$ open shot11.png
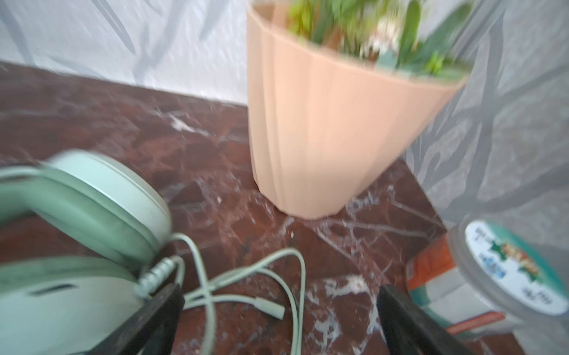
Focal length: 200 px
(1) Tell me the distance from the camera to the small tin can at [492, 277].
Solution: Maybe 0.160 metres.
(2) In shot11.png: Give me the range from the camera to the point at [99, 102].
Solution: 0.345 metres from the camera.
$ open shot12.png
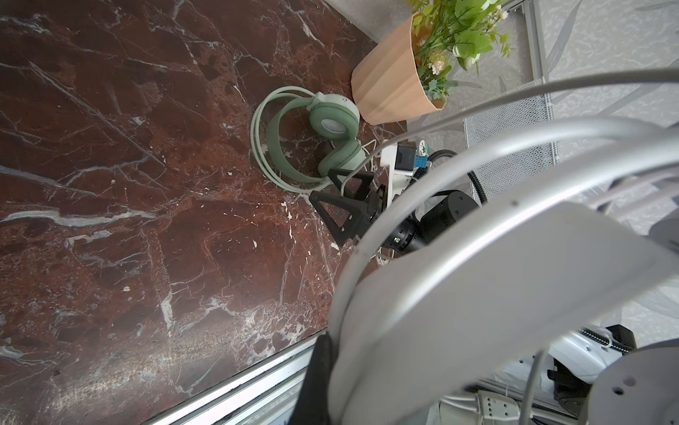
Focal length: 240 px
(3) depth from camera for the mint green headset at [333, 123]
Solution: Estimated at 0.486 metres.
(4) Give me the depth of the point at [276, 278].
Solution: Roughly 0.423 metres.
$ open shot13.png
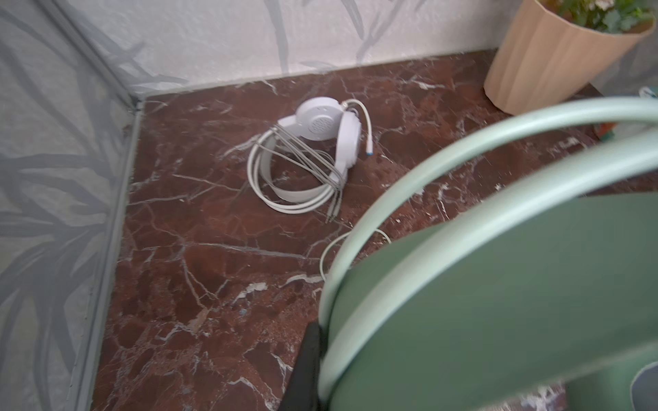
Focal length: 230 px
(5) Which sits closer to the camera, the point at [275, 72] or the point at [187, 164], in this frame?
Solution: Pretty sure it's the point at [187, 164].
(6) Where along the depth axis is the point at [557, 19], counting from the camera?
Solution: Close to 0.383 metres.
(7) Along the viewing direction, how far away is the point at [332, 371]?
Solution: Somewhere near 0.061 metres.
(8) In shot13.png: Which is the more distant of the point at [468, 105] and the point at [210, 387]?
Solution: The point at [468, 105] sits farther back.
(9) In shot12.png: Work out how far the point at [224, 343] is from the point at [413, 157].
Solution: My estimate is 0.366 metres.
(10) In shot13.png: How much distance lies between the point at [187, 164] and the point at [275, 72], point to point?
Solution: They're about 0.326 metres apart.
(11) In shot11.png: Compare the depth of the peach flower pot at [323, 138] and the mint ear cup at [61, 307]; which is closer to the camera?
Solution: Pretty sure it's the mint ear cup.
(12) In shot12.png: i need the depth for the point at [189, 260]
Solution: Looks like 0.330 metres.
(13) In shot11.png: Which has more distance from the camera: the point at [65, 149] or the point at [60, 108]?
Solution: The point at [60, 108], by depth.
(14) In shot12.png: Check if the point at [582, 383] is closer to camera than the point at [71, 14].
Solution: no
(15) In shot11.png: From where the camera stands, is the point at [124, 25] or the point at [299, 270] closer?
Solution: The point at [299, 270], I think.
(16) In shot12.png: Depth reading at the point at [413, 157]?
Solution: Approximately 0.309 metres.
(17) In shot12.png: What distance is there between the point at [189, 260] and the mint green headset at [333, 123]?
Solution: Around 0.340 metres.
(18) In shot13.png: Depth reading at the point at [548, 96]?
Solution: The camera is 0.471 metres from the point at [548, 96].
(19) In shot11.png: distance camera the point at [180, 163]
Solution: I'd say 0.289 metres.
